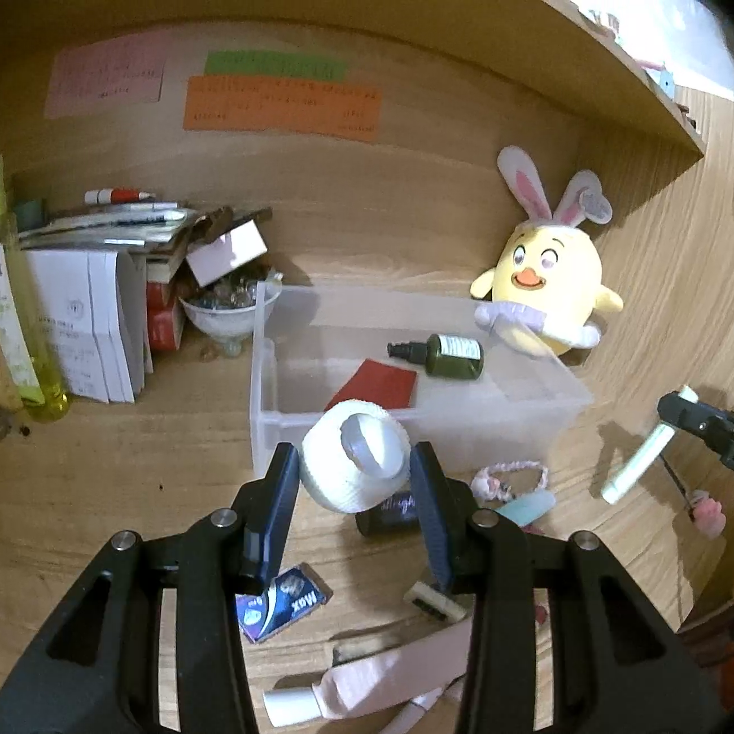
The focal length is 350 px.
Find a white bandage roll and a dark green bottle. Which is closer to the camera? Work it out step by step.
White bandage roll: at (356, 463), depth ≈ 11.3 cm
Dark green bottle: at (441, 354), depth ≈ 32.3 cm
Comparison: 11.3 < 32.3
Closer: white bandage roll
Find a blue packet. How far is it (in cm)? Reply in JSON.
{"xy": [283, 604], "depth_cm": 15.0}
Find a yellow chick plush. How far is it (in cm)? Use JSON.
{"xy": [548, 294], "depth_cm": 35.4}
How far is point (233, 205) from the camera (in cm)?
33.2
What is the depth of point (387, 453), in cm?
11.7
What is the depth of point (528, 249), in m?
0.37
